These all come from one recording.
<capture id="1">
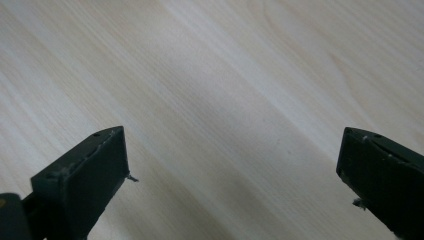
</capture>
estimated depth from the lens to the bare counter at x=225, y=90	151 mm
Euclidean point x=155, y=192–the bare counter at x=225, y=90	79 mm
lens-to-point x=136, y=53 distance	149 mm
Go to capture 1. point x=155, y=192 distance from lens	126 mm
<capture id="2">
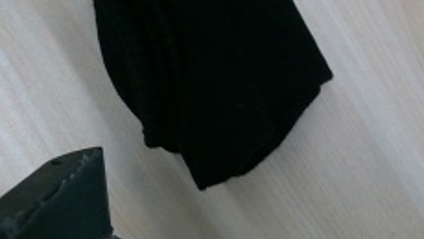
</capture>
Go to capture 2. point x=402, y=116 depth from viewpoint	178 mm
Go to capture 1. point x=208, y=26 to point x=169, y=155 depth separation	31 mm
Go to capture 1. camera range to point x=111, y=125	133 mm
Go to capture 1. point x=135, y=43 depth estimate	151 mm
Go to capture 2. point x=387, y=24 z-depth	182 mm
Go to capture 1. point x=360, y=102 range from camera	164 mm
